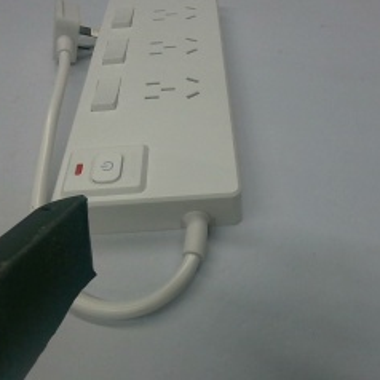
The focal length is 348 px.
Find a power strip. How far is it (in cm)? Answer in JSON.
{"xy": [159, 101], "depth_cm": 19.3}
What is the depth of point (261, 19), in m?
0.289
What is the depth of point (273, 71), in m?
0.246
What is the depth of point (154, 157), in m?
0.168
